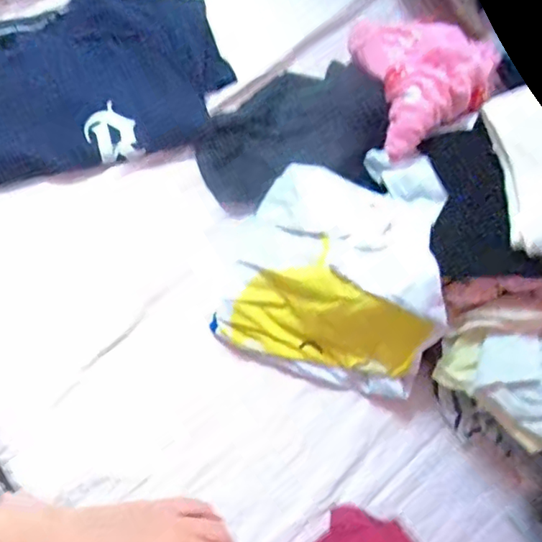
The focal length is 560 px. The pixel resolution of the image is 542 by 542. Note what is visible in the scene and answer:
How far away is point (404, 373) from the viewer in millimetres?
511

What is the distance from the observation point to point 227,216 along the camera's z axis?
594 millimetres

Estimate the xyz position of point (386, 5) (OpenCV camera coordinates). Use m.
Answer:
(0.145, -0.333, 0.697)

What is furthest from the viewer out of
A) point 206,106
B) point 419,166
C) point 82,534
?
point 206,106

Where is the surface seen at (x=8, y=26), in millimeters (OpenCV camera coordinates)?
(-296, -275, 627)

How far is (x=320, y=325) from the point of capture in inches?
20.01

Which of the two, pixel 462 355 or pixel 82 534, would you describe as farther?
pixel 462 355

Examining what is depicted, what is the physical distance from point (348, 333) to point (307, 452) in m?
0.119

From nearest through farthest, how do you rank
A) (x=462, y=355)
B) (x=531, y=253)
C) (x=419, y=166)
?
(x=531, y=253), (x=462, y=355), (x=419, y=166)

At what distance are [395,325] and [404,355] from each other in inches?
1.33

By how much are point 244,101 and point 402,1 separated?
0.831 ft

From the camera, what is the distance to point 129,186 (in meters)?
0.587

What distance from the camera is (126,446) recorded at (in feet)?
1.672

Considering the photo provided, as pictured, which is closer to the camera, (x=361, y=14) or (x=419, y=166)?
(x=419, y=166)

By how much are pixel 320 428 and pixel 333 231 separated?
18.7 cm

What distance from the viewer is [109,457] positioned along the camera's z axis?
50.4 cm

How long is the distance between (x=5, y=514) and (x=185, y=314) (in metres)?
0.282

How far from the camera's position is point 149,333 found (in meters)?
0.542

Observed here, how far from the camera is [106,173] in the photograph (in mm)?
588

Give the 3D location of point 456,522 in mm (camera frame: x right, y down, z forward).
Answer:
(170, 231, 511)

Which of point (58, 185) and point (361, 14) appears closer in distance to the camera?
point (58, 185)

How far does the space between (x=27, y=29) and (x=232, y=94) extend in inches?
9.60

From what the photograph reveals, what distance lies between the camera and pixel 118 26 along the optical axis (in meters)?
0.639
